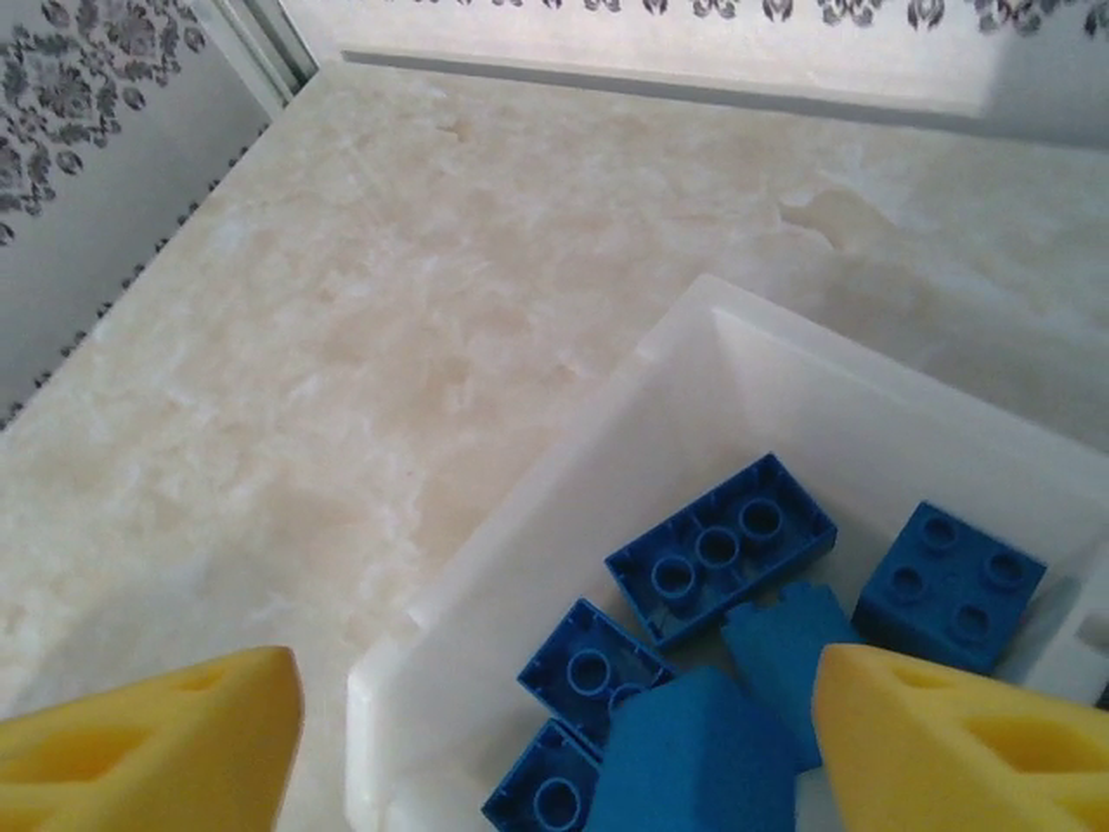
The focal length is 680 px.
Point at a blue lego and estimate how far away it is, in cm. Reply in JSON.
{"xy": [756, 527], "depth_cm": 21.1}
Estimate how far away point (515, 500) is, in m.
0.174
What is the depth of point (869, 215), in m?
0.278
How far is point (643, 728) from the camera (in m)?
0.161
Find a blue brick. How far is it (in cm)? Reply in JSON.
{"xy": [699, 758], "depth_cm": 14.5}
